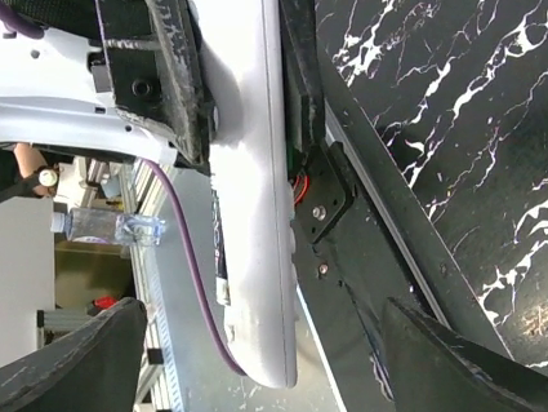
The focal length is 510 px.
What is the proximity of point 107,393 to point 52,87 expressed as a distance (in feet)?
0.887

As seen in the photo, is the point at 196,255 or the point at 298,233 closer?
the point at 298,233

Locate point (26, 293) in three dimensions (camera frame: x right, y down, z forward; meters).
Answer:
(-1.201, 0.425, 2.401)

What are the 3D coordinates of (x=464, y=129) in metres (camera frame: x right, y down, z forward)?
(0.140, -0.055, 0.375)

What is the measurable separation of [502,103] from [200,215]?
0.494 meters

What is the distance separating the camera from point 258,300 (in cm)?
13.9

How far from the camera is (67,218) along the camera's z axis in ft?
2.705

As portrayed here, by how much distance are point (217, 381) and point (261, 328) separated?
547 millimetres

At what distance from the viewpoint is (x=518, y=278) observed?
32.2 centimetres

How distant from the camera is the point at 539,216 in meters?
0.317

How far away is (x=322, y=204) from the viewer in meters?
0.494

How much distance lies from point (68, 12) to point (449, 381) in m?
0.237

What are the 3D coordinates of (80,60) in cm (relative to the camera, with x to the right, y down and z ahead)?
(-11.6, -8.7, 30.8)

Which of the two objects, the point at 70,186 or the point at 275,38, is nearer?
the point at 275,38

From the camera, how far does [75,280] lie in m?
3.185

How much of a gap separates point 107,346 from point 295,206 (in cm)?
43.0

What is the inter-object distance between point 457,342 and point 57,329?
2481 mm

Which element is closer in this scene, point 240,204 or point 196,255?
point 240,204

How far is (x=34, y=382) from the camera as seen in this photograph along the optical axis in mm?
82

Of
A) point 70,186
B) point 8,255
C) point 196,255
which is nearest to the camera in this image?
point 196,255

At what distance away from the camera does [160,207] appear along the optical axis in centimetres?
91.7

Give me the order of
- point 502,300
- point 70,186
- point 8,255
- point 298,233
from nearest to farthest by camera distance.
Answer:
1. point 502,300
2. point 298,233
3. point 70,186
4. point 8,255

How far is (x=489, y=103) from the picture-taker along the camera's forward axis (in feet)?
1.185
